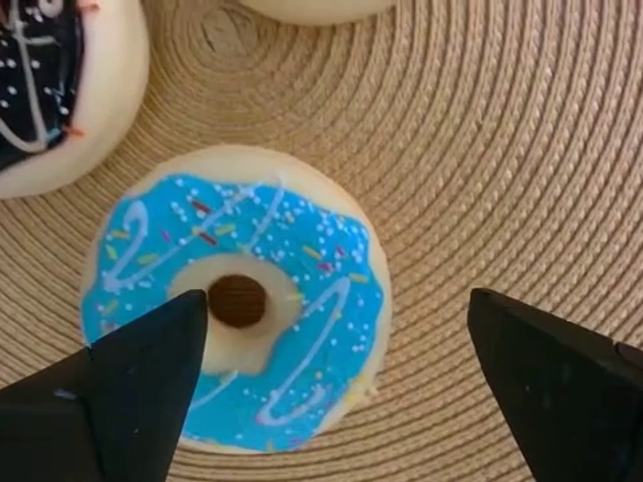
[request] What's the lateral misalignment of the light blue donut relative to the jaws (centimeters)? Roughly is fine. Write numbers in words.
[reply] left: four centimetres
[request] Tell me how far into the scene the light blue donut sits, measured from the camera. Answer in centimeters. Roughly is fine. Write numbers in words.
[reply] ten centimetres
